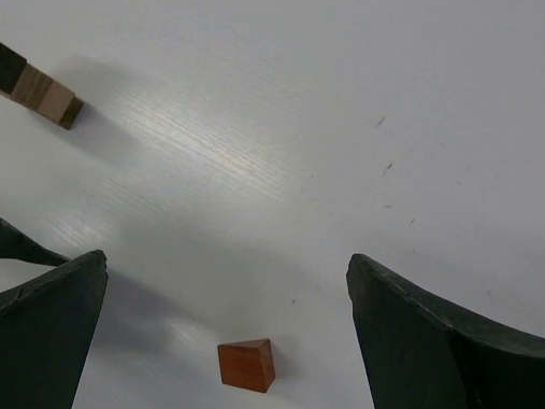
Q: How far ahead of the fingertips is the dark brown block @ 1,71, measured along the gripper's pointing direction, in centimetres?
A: 18.7 cm.
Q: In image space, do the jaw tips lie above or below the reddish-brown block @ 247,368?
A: Above.
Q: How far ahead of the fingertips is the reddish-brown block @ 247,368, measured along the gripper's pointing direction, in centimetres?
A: 2.3 cm.
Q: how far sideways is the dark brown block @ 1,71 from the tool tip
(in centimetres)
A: Left: 16.8 cm.
